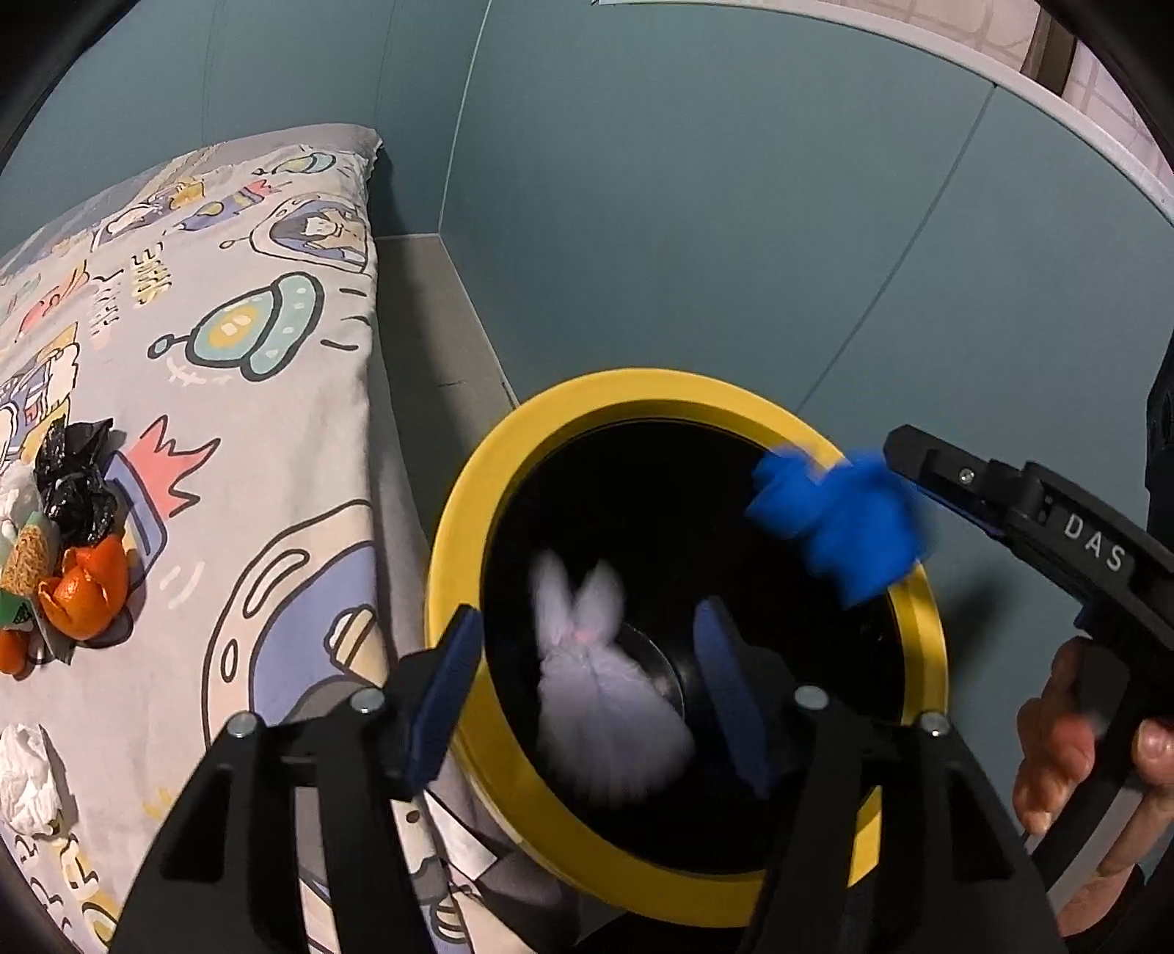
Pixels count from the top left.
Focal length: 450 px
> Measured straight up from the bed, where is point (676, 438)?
0.041 metres.
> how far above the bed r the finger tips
0.083 metres.
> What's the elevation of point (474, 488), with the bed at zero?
0.068 metres.
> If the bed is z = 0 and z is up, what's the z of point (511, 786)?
0.063 metres.
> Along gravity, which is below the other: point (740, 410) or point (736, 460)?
Point (736, 460).
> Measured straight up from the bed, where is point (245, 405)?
0.000 metres.
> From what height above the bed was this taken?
0.202 metres.
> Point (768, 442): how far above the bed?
0.054 metres.
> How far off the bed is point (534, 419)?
0.069 metres.
